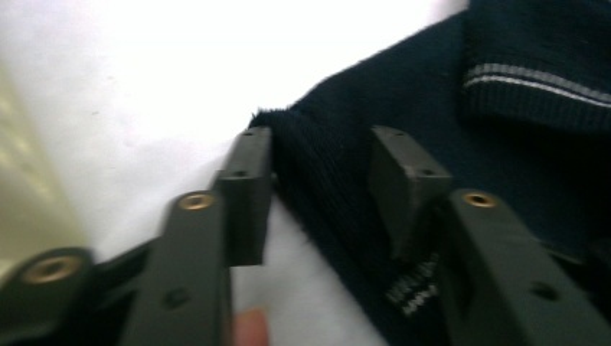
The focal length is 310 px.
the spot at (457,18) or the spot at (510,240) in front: the spot at (510,240)
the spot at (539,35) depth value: 13.2 cm
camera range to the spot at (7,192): 9.0 cm
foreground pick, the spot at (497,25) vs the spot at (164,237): the spot at (164,237)
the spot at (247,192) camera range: 7.6 cm
